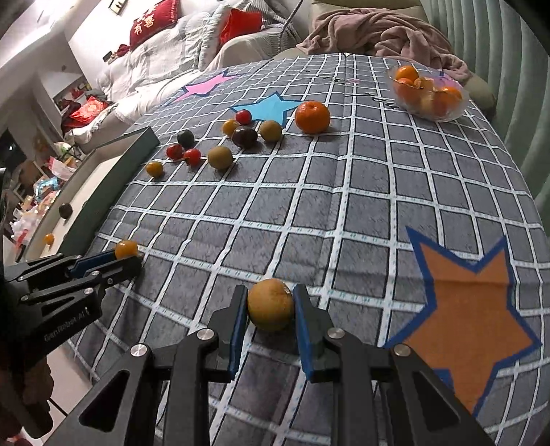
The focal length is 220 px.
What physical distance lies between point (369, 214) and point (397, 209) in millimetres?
24

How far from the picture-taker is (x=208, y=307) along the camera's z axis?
0.448 feet

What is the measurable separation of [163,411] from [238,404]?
0.048m

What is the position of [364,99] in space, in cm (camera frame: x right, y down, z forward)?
(13.1, -18.2, 27.2)

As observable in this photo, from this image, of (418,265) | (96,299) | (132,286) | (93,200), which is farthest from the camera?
(93,200)

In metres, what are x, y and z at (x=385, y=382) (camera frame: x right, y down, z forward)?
(0.041, 0.058, 0.059)

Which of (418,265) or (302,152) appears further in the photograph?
(302,152)

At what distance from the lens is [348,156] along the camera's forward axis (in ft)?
0.642

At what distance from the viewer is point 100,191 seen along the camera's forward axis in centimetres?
22.5

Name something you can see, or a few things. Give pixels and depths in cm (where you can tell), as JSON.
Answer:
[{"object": "pink blanket", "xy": [380, 29]}, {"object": "tan round fruit", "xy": [270, 303], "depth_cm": 10.4}]

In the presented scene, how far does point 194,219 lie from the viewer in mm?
189

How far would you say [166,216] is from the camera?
20.1 cm

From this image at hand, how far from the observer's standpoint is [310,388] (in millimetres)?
94

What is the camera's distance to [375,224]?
149mm

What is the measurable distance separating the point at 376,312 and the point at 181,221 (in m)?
0.173

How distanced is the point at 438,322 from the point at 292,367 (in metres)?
0.092

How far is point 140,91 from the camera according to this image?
53.77 inches

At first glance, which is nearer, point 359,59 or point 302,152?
point 302,152
